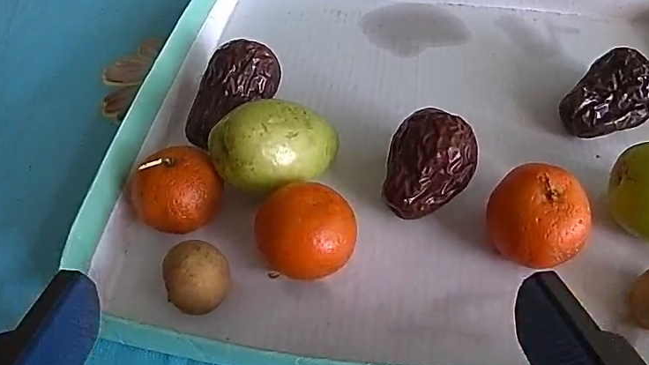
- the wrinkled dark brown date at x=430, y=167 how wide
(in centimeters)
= 3.3
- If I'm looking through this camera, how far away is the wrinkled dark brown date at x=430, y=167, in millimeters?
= 196
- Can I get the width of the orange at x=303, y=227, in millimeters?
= 35
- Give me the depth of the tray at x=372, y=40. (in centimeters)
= 29.0
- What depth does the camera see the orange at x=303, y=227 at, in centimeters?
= 17.8
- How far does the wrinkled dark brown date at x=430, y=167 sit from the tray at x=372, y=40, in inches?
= 4.5
